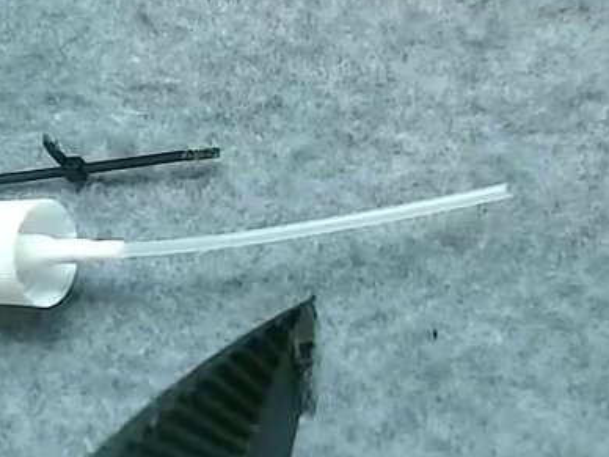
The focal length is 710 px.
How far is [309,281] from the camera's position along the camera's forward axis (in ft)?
0.499

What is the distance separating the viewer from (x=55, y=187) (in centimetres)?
16.7

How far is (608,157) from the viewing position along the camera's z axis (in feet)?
0.479

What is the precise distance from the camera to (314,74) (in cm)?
16.1

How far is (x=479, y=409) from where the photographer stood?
5.57 inches

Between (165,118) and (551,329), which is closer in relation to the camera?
(551,329)

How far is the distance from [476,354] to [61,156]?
0.102 meters

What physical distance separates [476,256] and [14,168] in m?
0.108

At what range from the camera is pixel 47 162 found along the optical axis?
0.553 ft

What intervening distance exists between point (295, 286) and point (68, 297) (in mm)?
52

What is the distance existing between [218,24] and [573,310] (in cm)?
10.2

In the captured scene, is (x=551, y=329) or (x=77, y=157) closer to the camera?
(x=551, y=329)

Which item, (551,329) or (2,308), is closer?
(551,329)

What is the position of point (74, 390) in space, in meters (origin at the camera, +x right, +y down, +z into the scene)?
(-0.050, 0.035, 0.157)

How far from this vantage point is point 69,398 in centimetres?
15.7

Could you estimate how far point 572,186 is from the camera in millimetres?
146

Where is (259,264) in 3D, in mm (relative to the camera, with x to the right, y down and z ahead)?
(-10, 8, 155)
